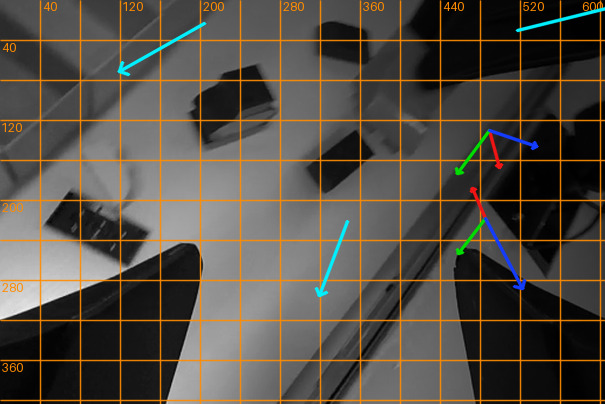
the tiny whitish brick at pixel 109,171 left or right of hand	left
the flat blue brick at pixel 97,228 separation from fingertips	26 cm
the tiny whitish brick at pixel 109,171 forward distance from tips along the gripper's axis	15 cm
